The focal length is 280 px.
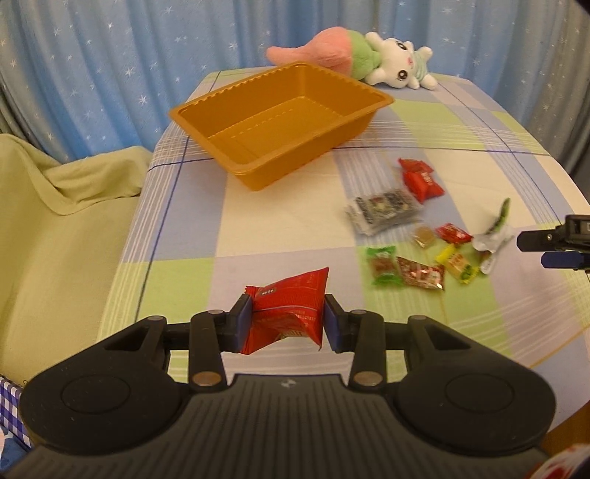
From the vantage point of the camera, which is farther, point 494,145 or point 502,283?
point 494,145

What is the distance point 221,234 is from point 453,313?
0.26 meters

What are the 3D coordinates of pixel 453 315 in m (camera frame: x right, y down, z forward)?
(0.159, 0.079, 0.222)

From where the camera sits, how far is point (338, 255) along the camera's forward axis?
274mm

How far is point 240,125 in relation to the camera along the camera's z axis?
0.43 metres

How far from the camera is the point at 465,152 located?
381 mm

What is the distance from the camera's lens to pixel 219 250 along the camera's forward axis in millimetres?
285

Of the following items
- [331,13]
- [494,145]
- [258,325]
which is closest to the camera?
[258,325]

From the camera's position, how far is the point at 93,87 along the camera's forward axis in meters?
0.69

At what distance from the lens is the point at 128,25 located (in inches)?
20.39

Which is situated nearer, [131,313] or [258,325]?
[258,325]

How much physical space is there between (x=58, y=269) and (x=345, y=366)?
3.104ft

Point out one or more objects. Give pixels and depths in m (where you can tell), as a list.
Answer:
- empty orange tray (257, 177)
- pale green covered seat (55, 206): 0.798 m
- dark packet (383, 213): 0.279 m
- red snack packet (291, 306): 0.137 m

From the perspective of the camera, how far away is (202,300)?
0.25 m

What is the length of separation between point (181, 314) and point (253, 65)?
2.400 feet

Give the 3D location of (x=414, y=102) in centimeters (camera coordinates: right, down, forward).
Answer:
(26.4, -27.3, 48.6)

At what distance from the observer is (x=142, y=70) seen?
25.73 inches

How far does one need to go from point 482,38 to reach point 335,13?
54.3cm
